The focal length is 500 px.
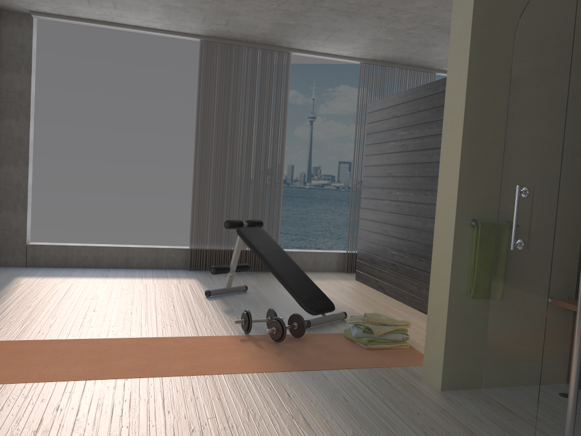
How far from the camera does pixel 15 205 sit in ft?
18.2

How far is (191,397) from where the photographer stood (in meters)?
2.54

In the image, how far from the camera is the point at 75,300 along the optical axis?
14.1 ft

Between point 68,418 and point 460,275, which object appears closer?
point 68,418

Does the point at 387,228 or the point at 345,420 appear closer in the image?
the point at 345,420

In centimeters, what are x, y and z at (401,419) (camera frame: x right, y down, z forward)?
(54, 98, 244)

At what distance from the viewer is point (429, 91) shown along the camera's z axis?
4729mm

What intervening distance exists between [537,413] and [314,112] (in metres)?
34.5

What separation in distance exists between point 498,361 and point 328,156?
33.6 meters

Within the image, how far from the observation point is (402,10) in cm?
462

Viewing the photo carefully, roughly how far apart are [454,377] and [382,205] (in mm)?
2889

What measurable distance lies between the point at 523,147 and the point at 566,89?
314 millimetres

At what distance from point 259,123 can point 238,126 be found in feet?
0.88

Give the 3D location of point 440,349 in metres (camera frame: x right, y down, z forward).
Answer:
(0.85, 0.74, 2.85)

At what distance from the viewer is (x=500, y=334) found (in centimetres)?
243

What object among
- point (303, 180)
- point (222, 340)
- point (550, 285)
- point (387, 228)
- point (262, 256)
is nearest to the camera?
point (550, 285)

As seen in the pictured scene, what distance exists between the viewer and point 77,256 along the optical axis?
18.9 ft

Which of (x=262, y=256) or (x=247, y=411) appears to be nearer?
(x=247, y=411)

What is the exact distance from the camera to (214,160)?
237 inches

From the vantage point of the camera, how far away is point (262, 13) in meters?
4.96

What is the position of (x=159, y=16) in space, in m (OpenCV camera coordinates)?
(-1.36, -2.10, 5.23)

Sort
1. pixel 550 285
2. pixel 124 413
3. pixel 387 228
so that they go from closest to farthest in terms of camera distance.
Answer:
pixel 550 285
pixel 124 413
pixel 387 228

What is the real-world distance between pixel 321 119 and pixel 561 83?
34065 mm
